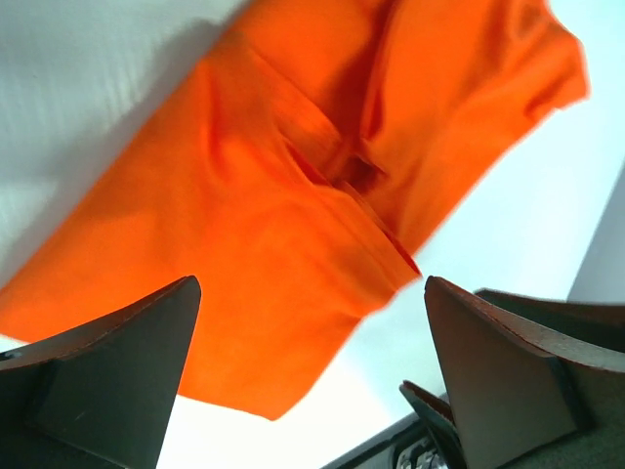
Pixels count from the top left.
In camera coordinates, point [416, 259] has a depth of 33.9 cm.
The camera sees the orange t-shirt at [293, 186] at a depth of 21.4 cm.
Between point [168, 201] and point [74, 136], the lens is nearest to point [74, 136].
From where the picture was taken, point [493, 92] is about 28.2 cm away.
